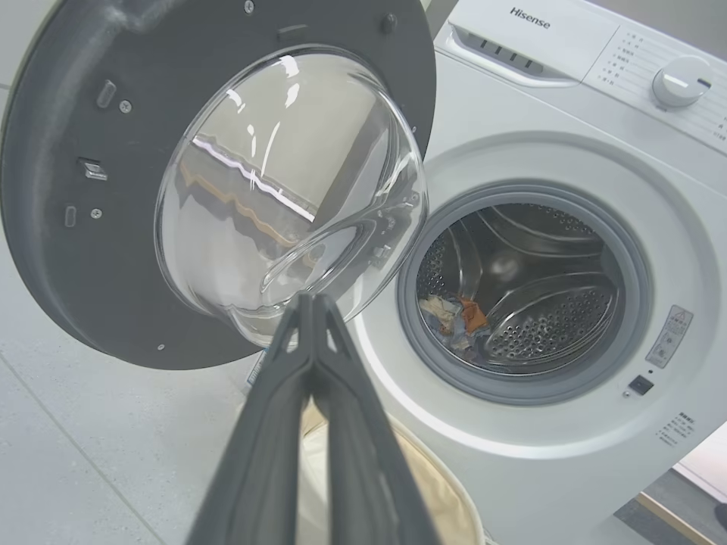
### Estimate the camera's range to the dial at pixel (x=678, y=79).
47.6 cm

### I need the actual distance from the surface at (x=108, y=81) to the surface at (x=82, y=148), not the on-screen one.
4.5 cm

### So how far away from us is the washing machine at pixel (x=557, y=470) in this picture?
59.2 cm

